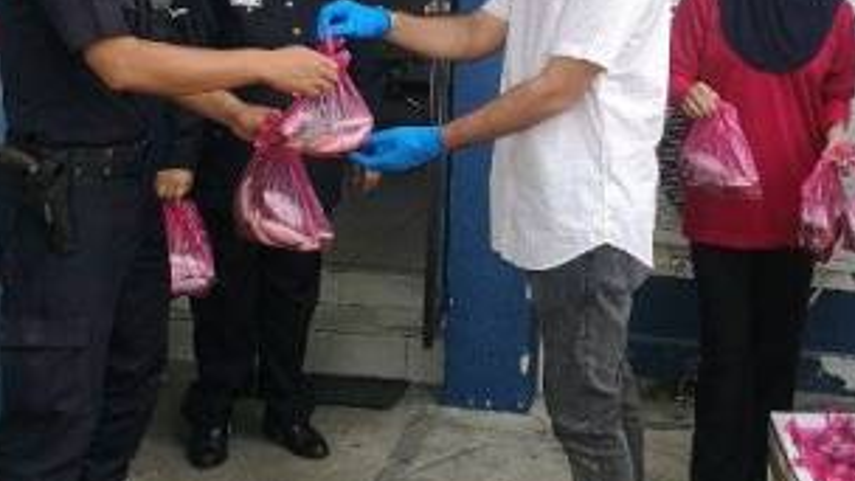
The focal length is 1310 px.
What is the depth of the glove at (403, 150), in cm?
242.0
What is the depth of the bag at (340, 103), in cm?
254.7
